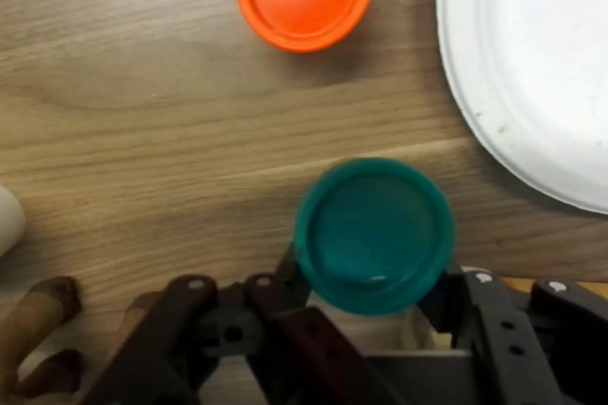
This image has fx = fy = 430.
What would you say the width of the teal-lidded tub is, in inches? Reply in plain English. The physical width of the teal-lidded tub comes out to 2.0 inches.
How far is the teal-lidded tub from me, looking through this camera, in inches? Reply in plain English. The range from the camera to the teal-lidded tub is 5.6 inches.
